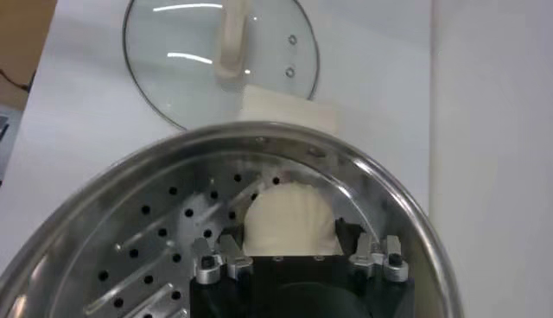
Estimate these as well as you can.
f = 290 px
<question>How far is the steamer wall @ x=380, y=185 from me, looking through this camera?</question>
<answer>214 mm</answer>
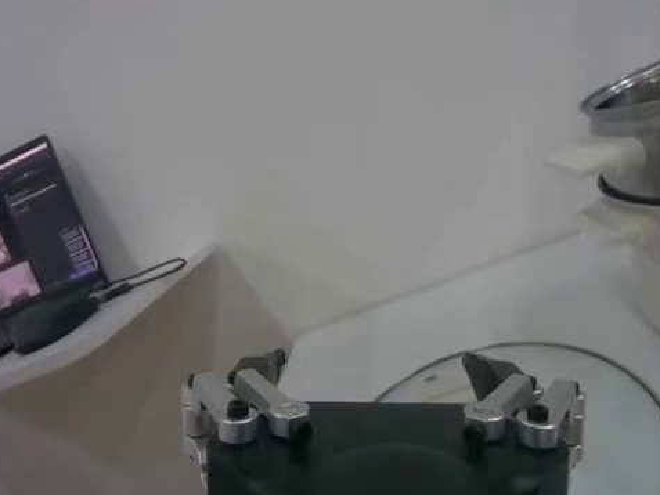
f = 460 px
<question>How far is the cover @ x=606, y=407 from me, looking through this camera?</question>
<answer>348 mm</answer>
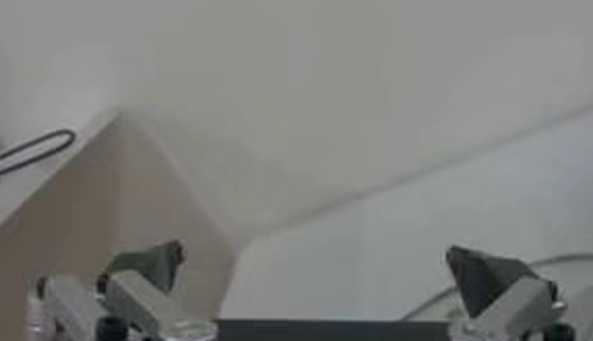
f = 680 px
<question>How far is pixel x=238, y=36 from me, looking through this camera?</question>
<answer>695 mm</answer>
